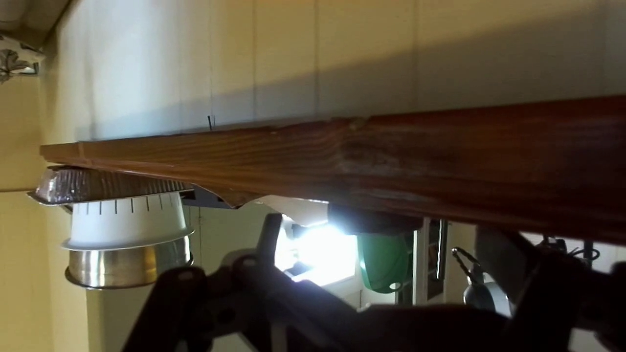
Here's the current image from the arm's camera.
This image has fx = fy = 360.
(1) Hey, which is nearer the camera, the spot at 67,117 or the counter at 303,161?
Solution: counter at 303,161
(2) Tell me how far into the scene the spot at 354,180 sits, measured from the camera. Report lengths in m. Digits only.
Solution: 0.148
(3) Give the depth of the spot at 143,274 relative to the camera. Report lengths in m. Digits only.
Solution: 0.703
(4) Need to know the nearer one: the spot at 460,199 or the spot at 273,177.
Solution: spot at 460,199
